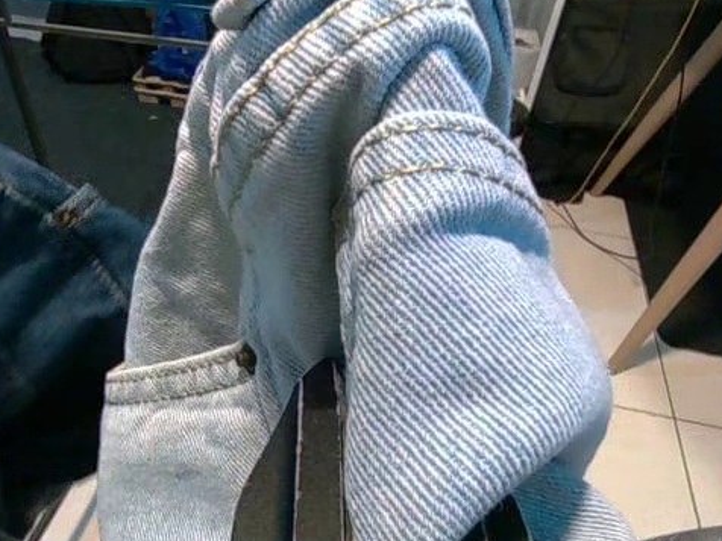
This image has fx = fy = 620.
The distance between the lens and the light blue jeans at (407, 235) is 2.7 in.
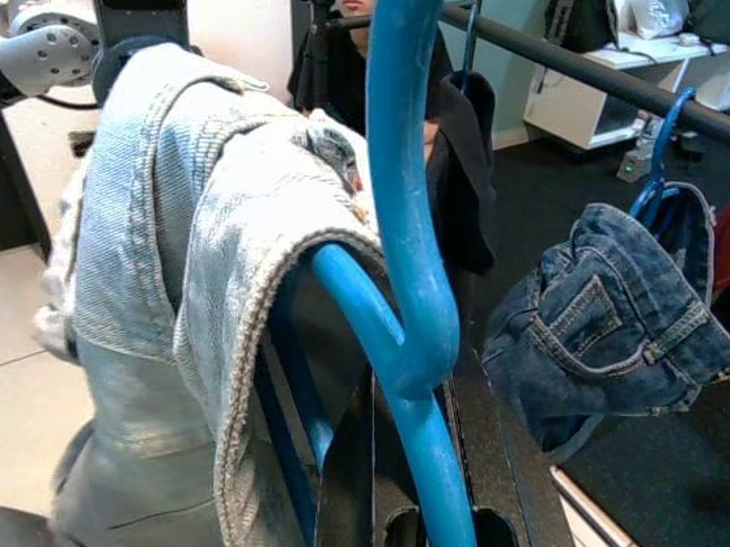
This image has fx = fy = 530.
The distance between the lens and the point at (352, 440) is 2.9 in.
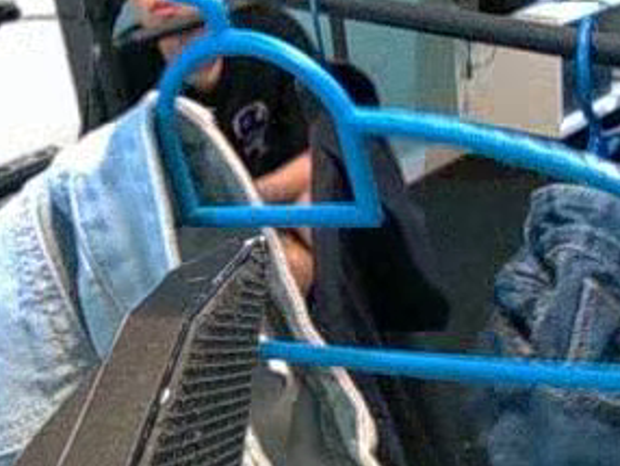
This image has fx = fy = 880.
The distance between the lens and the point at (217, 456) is 3.6 in.
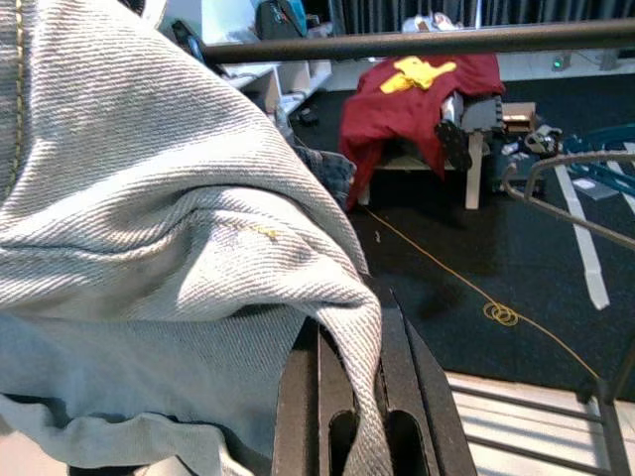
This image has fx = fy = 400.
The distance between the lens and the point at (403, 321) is 3.2 in.
